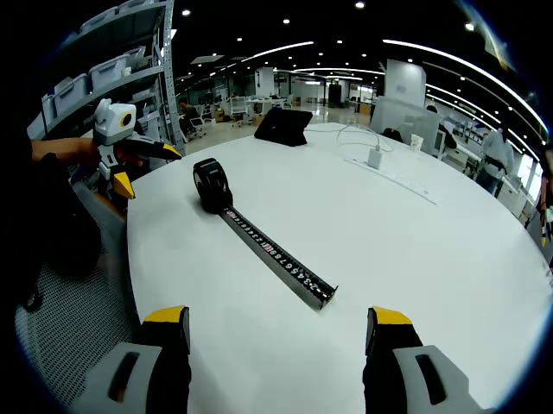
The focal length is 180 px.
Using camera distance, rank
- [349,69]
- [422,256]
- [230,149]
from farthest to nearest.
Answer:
[349,69] > [230,149] > [422,256]

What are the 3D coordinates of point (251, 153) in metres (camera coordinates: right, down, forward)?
(-0.083, -0.203, 0.539)

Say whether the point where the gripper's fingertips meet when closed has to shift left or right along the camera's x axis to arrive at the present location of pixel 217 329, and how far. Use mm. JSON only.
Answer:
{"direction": "left", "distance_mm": 68}

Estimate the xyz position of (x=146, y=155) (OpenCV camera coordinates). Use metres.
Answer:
(-0.253, -0.122, 0.269)

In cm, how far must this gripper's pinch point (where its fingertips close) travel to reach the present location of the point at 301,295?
7.1

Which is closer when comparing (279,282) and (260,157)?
(279,282)

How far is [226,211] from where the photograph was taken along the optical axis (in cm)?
30.0

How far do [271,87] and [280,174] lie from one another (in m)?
5.854

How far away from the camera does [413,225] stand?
0.899 ft

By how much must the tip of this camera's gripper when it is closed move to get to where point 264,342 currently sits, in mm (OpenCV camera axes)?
(-18, 60, 25)

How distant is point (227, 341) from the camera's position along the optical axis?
5.93 inches

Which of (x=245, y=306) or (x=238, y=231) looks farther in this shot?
(x=238, y=231)

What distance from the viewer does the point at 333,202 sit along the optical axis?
0.329 m

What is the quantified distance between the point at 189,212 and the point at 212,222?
0.065 metres

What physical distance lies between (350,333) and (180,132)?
118.0 cm

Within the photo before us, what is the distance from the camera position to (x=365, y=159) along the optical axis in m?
0.511

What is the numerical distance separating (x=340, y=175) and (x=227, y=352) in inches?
16.23

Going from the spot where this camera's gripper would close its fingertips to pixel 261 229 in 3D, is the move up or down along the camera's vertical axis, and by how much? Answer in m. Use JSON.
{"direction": "up", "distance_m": 0.046}

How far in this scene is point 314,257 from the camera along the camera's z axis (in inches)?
9.20

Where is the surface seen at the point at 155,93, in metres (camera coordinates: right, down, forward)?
(-1.002, -1.023, 0.963)

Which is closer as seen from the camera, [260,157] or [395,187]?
[395,187]

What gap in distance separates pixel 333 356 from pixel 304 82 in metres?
6.322

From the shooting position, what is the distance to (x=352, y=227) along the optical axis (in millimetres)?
276

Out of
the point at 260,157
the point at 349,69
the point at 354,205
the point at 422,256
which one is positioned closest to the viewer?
the point at 422,256

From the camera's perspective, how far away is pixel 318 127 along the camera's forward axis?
2.849 ft

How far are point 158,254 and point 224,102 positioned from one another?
17.475ft

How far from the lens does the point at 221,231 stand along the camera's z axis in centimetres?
27.6
